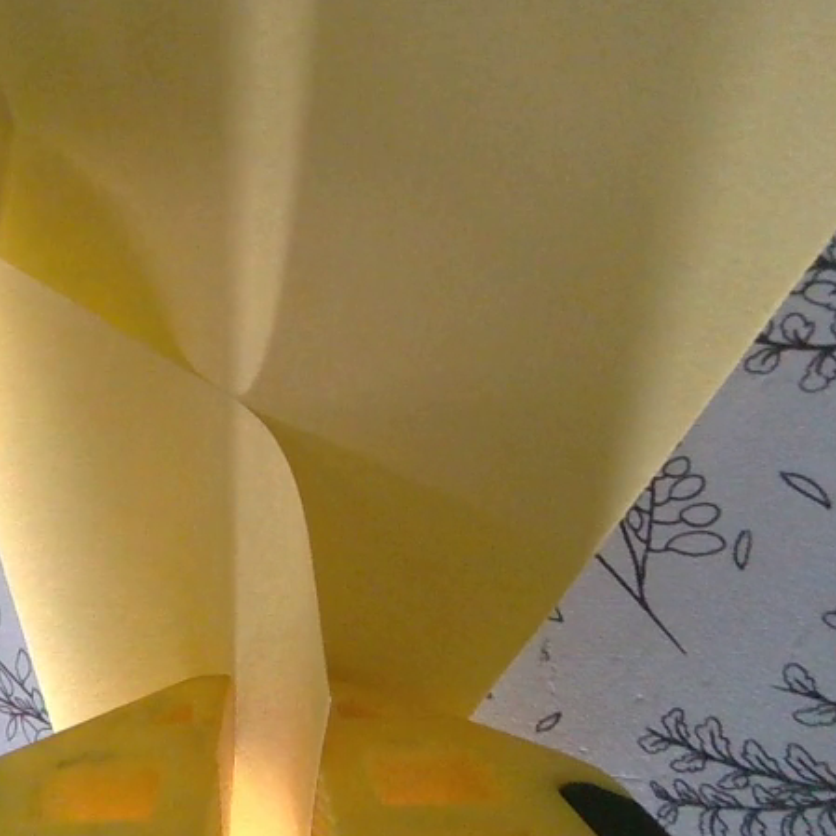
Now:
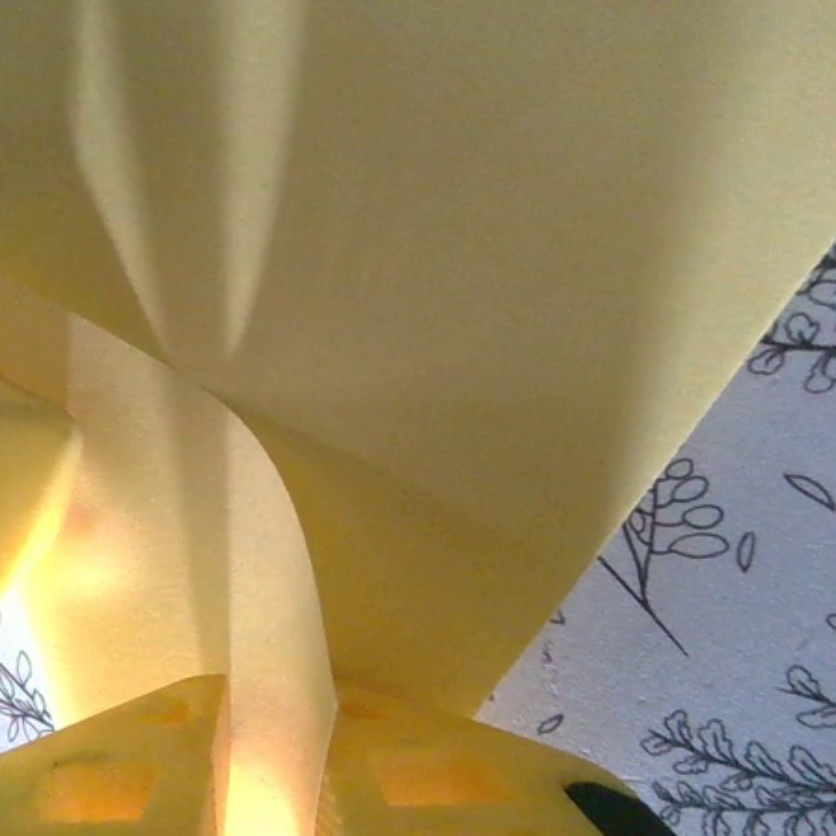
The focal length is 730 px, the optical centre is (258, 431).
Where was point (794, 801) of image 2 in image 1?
[790, 799]
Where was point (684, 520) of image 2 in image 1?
[681, 518]
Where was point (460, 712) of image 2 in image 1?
[457, 710]
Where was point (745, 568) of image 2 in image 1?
[742, 566]
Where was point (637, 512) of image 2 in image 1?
[635, 510]
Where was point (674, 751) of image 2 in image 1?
[672, 749]
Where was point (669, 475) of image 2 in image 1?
[666, 473]
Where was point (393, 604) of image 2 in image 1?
[392, 601]
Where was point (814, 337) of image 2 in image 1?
[809, 337]
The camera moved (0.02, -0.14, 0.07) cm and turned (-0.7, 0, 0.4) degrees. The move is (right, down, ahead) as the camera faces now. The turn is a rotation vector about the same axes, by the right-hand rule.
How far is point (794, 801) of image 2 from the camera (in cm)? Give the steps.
Match in image 1: (790, 799)
Lens distortion: small
With the camera's turn undone = (790, 799) rotated by (0.7, 0, -0.4) degrees = (789, 784)
Disparity in y = 784 - 801 = -17 px
Pixels from centre = 784 - 431 = 353 px
Depth = (focal length · move down - pixels from centre · move ahead) / disparity = (730 · (-0.14) - 353 · 0.07) / (-17) = (-102.2 - 24.71) / (-17) = -126.91 / (-17) = 7.5 cm
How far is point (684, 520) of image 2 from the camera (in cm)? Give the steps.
Match in image 1: (681, 518)
Lens distortion: small
With the camera's turn undone = (681, 518) rotated by (0.7, 0, -0.4) degrees = (681, 506)
Disparity in y = 506 - 520 = -14 px
Pixels from centre = 506 - 431 = 75 px
Depth = (focal length · move down - pixels from centre · move ahead) / disparity = (730 · (-0.14) - 75 · 0.07) / (-14) = (-102.2 - 5.25) / (-14) = -107.45 / (-14) = 7.7 cm
